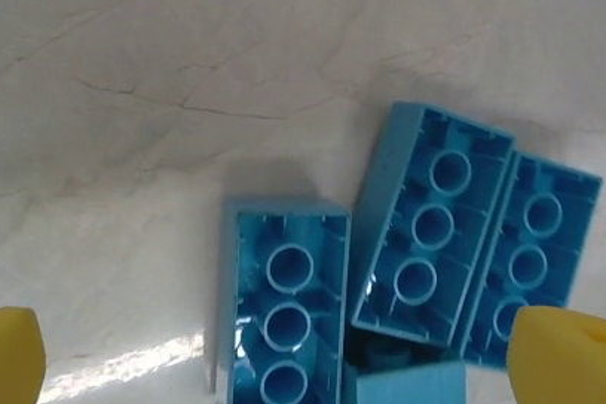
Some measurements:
If each object's y is its pixel distance from the top edge of the image, which is farther from zero, the small glossy blue plastic brick at pixel 284,256 or the lego at pixel 403,386?
=> the lego
In a mirrored copy of this image, which would be further left, the small glossy blue plastic brick at pixel 284,256 or the lego at pixel 403,386?
=> the lego
If the lego at pixel 403,386 tows the small glossy blue plastic brick at pixel 284,256 behind it, which way is the pair heading in the image, right or left?
=> right
